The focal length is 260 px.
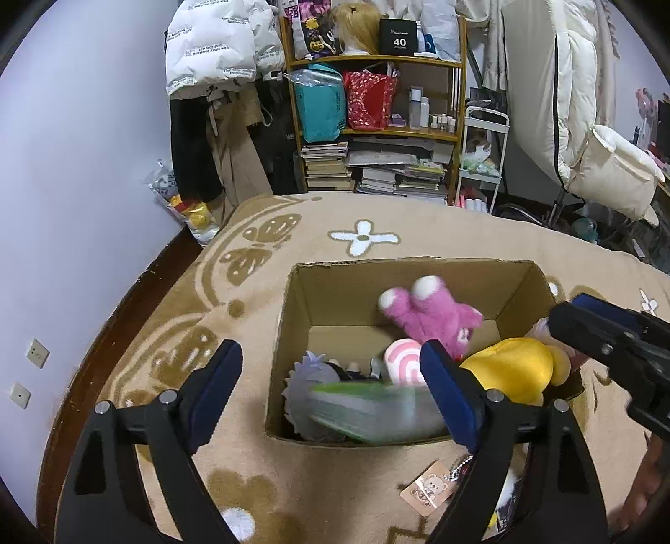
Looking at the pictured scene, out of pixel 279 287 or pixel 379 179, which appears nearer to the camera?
pixel 279 287

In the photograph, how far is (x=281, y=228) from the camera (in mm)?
474

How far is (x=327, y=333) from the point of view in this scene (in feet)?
0.946

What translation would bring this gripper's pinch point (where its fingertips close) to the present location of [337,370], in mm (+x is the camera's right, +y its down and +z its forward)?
(5, 43, 68)

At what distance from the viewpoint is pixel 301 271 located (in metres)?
0.222

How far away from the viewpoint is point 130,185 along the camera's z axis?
2.548ft

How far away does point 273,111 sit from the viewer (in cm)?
98.1

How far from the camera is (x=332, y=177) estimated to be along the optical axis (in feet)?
3.530

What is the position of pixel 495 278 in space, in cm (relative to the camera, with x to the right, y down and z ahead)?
(16.3, 0.5, 21.9)

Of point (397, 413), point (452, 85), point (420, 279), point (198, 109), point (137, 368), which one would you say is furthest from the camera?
point (452, 85)

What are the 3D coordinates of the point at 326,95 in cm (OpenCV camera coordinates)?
(-1.7, -65.7, 79.0)

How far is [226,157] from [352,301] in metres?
0.960

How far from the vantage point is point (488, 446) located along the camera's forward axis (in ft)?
0.158

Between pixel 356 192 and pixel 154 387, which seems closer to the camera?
pixel 154 387

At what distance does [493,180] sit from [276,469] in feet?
3.802

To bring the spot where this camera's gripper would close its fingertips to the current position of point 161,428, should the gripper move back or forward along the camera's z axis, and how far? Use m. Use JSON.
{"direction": "back", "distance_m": 0.080}

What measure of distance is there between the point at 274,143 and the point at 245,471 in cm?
117.4

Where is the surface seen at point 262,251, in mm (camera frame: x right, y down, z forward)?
(-117, -37, 429)

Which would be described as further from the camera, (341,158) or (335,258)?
(341,158)

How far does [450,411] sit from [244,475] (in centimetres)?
22.5

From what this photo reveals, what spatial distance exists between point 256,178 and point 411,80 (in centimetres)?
83.5

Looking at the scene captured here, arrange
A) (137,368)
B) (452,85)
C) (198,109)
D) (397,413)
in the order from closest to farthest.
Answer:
(397,413) < (137,368) < (198,109) < (452,85)

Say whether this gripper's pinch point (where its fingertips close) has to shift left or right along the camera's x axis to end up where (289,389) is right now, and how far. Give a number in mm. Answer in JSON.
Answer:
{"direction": "left", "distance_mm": 30}

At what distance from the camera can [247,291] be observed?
0.344 meters

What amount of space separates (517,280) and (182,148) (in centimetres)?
106.1

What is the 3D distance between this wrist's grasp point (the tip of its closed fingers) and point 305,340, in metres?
0.146

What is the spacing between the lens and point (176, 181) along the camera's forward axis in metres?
0.880
